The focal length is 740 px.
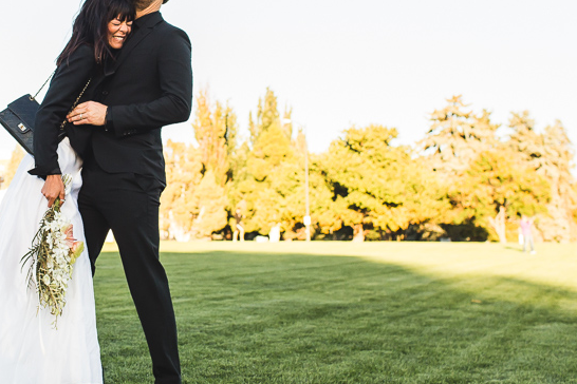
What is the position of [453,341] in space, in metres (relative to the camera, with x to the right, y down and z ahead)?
(1.29, 1.16, 5.86)

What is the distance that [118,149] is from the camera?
3.18 meters

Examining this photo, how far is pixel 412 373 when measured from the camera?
4.31m

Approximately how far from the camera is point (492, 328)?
6.81 m

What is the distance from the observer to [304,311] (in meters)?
7.76

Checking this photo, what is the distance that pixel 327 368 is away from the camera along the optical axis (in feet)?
14.4

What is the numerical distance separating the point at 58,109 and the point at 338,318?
467 centimetres

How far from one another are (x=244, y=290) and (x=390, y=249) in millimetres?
20308

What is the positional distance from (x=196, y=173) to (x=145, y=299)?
4749cm

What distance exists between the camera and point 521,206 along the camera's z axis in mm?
47961

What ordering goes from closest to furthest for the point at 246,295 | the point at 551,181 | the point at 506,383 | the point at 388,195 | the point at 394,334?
the point at 506,383
the point at 394,334
the point at 246,295
the point at 388,195
the point at 551,181

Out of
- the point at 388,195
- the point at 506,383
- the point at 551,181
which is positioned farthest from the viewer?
the point at 551,181

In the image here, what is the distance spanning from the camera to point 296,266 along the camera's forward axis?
16767mm

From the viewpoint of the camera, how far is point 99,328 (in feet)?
19.5

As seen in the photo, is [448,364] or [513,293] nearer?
[448,364]

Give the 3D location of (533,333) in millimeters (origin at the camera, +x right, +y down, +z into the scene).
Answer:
(2128, 1233, 6556)

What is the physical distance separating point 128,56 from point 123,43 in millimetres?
63

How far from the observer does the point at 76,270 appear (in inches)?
126

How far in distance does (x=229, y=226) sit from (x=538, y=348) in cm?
4824

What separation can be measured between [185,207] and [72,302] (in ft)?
154

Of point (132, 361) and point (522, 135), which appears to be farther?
point (522, 135)

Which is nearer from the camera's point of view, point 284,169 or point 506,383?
point 506,383

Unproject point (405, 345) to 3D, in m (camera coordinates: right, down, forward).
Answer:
(0.86, 1.13, 5.53)
